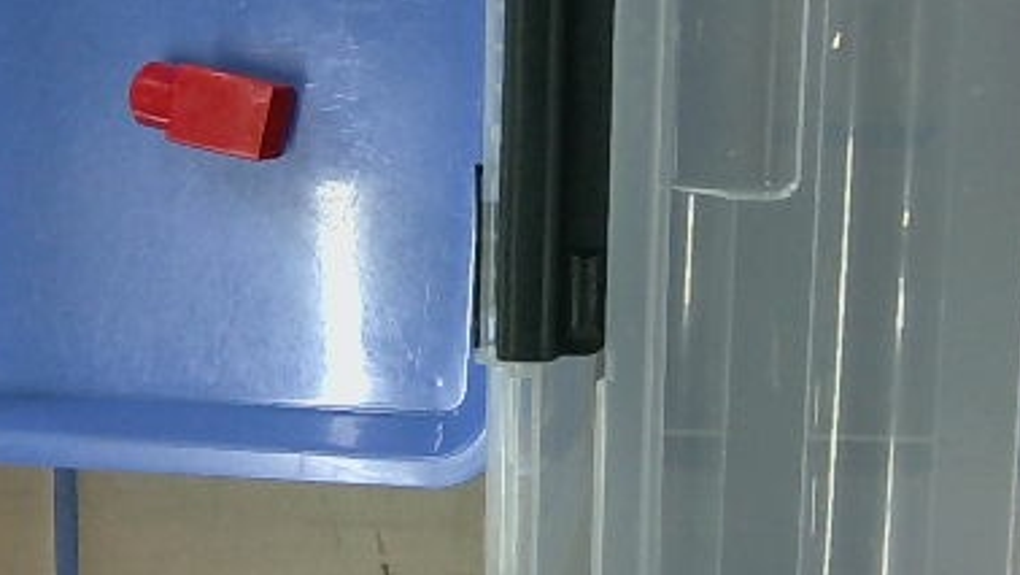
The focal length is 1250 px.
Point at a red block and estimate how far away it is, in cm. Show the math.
Pixel: (219, 112)
Edges: (129, 90), (289, 128)
Apparent span = sqrt((289 - 129)^2 + (128 - 90)^2) = 164 px
True span ≈ 6.3 cm
Depth = focal length * true span / apparent span = 1250 * 6.3 / 164 = 48.0 cm
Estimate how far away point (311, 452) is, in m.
0.513
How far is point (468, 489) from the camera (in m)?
0.533
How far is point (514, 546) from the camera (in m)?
0.358
